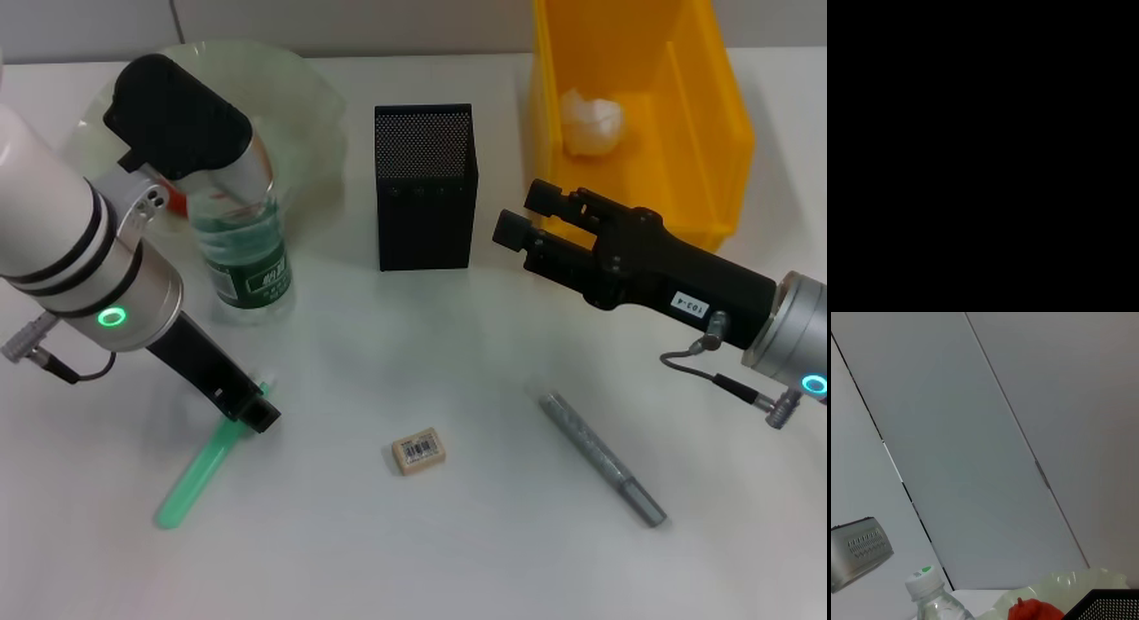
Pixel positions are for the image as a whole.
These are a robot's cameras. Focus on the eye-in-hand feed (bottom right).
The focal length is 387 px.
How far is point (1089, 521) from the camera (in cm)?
56.0
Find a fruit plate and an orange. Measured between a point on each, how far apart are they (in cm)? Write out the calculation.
Fruit plate: at (1077, 577), depth ≈ 52.7 cm
Orange: at (1035, 610), depth ≈ 45.6 cm
Offset across the image ≈ 7.5 cm
Depth offset = 52.7 − 45.6 = 7.1 cm
Total distance = √(offset across the image² + depth offset²) = √(7.5² + 7.1²) = 10.3 cm
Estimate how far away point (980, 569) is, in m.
0.805
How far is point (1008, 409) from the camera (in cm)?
59.5
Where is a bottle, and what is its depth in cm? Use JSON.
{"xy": [923, 576], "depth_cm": 34.6}
